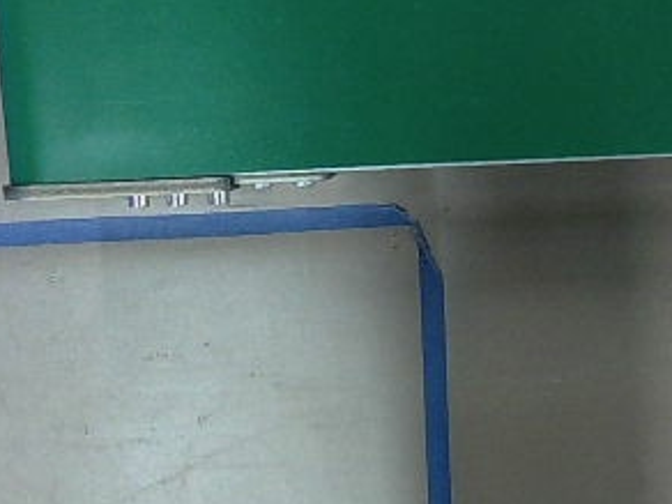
The surface at <546, 102> closer than the surface at <93, 254>?
=> Yes.
does the surface at <670, 415> exceed 1100 millimetres in distance from the camera
=> No.
Quick one: depth of the surface at <470, 77> in millimetres?
=> Depth: 370 millimetres.
Is the surface at <617, 47> less than 800 millimetres from the camera?
=> Yes.
distance from camera to the surface at <37, 334> in millimetres?
=> I'd estimate 456 millimetres.
